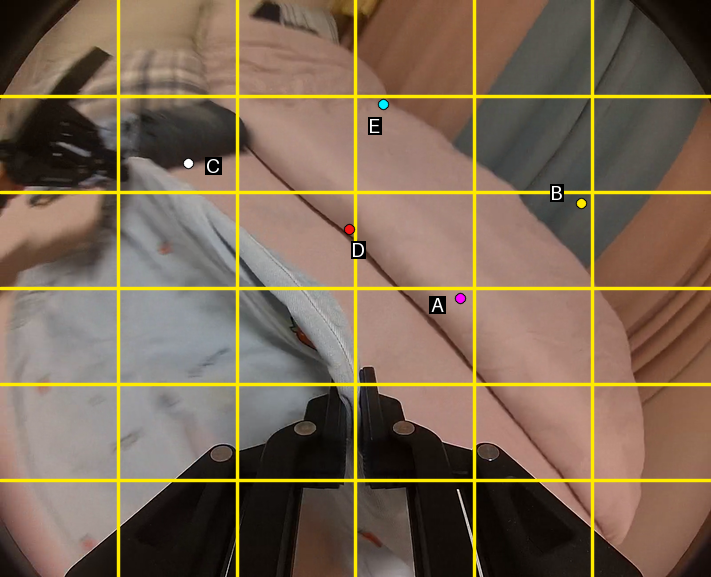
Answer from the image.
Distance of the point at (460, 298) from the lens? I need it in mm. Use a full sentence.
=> The distance from the camera to the point at (460, 298) is 355 millimeters.
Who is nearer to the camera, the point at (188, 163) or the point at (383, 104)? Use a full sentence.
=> Looking at the point at (188, 163) and the point at (383, 104), what sits nearer the lens is the point at (188, 163).
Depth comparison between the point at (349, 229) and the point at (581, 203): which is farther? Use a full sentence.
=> Between the point at (349, 229) and the point at (581, 203), the object deeper in the scene is the point at (581, 203).
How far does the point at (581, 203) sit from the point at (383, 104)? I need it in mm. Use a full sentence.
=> The vector from the point at (383, 104) to the point at (581, 203) has a length of 980 millimeters.
